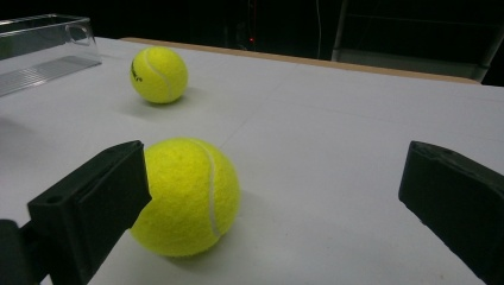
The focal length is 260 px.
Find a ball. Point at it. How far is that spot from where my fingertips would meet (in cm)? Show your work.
Where the fingertips would meet: pixel (272, 157), depth ≈ 11.2 cm
Ball: pixel (186, 217), depth ≈ 12.5 cm
Forward = object depth − fingertip depth = 12.5 − 11.2 = 1.3 cm
Right of the fingertips ≈ -4.0 cm
Down from the fingertips ≈ 3.0 cm
Straight-line distance = √(forward² + right² + down²) = √(1.3² + (-4.0)² + 3.0²) = 5.2 cm
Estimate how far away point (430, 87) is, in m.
0.36
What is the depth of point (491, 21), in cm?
122.0
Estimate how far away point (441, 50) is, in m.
1.35
